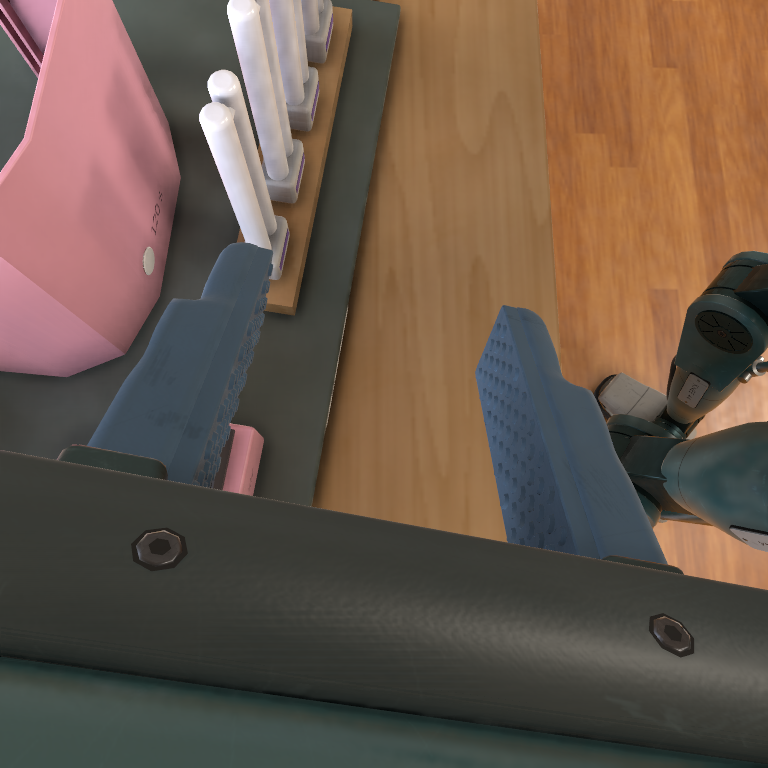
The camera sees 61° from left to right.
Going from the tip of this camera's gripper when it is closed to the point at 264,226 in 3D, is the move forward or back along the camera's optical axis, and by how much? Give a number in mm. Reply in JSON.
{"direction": "forward", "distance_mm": 184}

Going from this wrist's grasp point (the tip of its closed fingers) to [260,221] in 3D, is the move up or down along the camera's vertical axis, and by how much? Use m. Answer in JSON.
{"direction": "up", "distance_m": 0.065}

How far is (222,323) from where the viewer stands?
0.368 feet

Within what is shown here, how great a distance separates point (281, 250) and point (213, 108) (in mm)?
126

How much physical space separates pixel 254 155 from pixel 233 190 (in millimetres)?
19

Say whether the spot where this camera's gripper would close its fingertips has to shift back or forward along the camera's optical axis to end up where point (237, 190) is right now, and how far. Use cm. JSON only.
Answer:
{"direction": "forward", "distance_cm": 13.8}

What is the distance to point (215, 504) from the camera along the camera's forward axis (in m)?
0.064

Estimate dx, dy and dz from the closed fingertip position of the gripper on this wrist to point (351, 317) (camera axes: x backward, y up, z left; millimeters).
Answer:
(-257, 25, 19)

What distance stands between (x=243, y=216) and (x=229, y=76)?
0.074 metres

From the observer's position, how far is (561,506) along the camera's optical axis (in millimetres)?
98

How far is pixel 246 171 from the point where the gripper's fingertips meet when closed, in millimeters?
163

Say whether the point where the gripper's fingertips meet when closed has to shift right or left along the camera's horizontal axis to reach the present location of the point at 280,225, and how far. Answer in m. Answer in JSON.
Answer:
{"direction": "left", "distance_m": 0.058}

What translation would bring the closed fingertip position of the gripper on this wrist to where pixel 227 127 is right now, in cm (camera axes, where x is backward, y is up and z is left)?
(-9.7, 8.2, 5.9)

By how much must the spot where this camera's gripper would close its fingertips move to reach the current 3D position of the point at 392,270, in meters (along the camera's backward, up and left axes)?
(-0.265, 0.056, -0.006)

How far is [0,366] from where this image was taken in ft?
1.203

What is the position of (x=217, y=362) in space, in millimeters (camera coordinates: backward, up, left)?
(-104, 3, 27)

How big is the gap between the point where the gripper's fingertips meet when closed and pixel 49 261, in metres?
0.195

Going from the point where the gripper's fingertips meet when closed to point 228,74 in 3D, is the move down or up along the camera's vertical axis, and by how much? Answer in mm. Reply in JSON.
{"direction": "up", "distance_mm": 103}

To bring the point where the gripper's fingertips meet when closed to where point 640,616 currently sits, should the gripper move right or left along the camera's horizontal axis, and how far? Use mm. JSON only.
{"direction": "right", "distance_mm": 27}

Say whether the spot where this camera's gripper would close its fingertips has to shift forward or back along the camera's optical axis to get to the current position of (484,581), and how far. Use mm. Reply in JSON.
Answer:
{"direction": "back", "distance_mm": 87}
